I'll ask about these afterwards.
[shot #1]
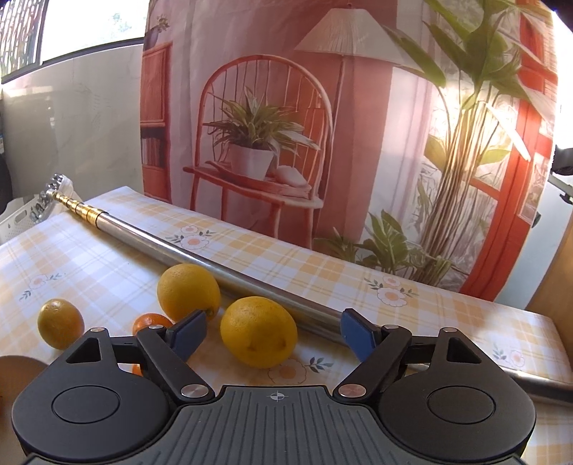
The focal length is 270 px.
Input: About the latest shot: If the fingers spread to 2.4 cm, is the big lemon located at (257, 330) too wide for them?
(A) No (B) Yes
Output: B
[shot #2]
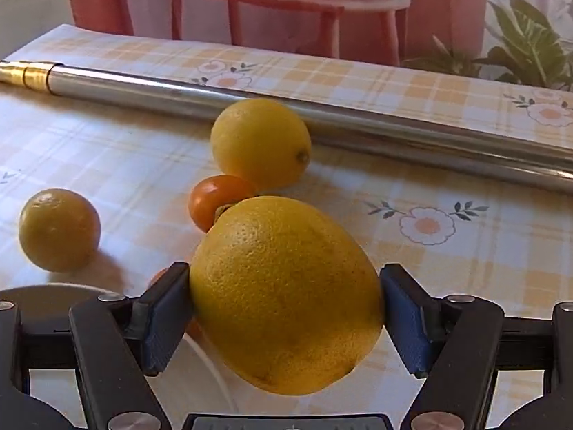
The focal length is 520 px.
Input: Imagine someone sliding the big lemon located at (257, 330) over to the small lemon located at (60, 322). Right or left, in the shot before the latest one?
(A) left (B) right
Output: A
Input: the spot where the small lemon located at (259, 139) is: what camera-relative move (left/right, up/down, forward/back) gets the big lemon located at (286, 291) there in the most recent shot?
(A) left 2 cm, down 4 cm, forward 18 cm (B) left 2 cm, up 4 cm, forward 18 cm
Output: B
